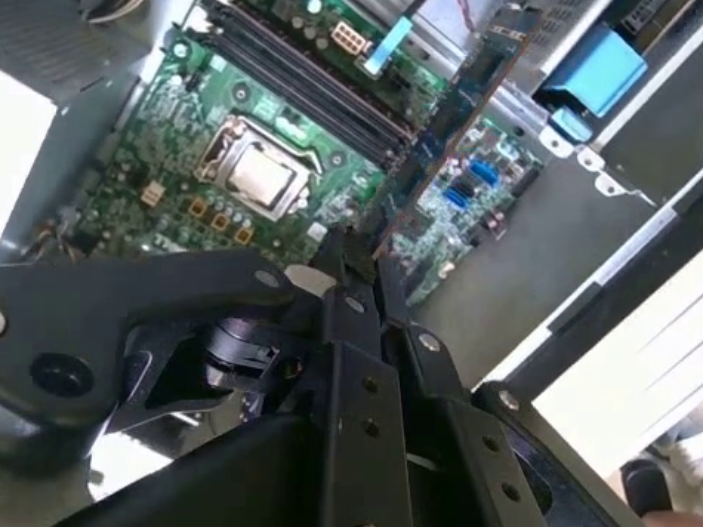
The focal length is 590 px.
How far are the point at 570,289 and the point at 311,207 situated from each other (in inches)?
7.37

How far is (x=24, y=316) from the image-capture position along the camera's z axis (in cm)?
7.1

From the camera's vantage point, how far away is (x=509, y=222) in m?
0.406

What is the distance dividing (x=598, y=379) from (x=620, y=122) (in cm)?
33.1

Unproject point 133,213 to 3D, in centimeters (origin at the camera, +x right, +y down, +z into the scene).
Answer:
(-15.3, -3.5, 41.0)

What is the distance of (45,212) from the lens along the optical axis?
0.335 m

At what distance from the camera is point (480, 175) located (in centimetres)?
40.0

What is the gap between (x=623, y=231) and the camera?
28.4 centimetres

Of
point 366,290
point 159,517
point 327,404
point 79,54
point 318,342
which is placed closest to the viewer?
point 159,517

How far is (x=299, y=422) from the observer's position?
0.086 metres

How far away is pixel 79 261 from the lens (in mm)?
86

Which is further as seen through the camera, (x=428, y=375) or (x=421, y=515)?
(x=428, y=375)

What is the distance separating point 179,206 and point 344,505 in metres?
0.368

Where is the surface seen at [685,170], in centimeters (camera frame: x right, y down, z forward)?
(14.7, -4.1, 26.1)

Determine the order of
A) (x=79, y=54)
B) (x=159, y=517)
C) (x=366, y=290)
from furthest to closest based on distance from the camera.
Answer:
(x=79, y=54)
(x=366, y=290)
(x=159, y=517)

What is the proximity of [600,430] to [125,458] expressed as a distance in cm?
43.8

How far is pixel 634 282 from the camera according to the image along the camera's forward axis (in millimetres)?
271

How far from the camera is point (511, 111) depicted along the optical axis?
0.395 m

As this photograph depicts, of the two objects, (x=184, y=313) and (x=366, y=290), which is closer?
(x=184, y=313)

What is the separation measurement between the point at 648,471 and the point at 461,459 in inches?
36.14

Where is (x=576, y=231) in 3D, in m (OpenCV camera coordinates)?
(0.125, -0.017, 0.330)

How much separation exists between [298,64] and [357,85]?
0.039 meters

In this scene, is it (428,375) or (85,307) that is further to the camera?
(428,375)
